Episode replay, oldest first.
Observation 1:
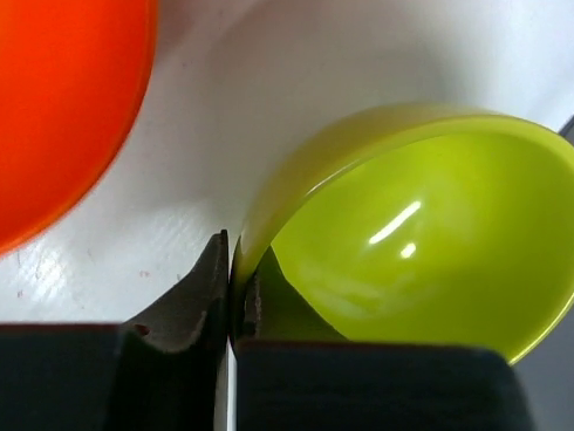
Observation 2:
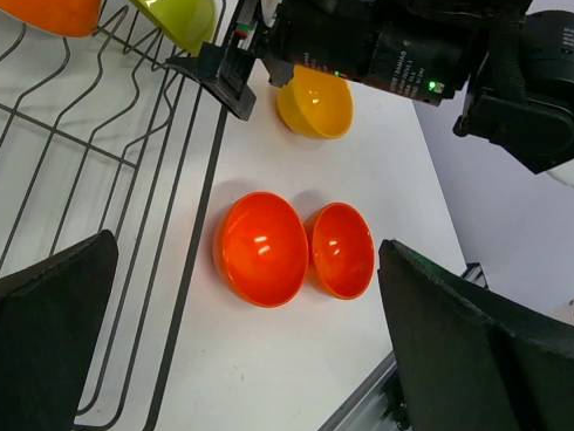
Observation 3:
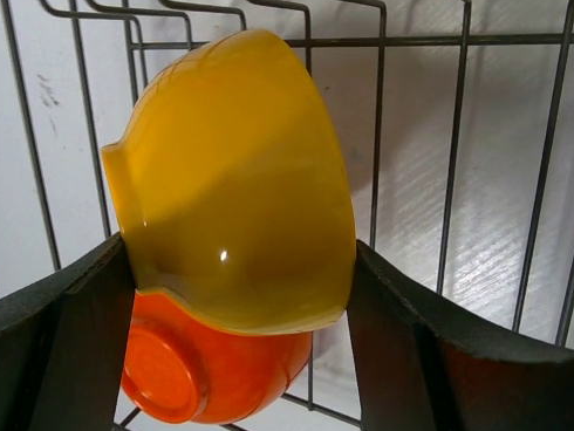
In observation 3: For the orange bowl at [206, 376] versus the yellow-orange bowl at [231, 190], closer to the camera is the yellow-orange bowl.
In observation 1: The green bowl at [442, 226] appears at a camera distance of 17.4 centimeters.
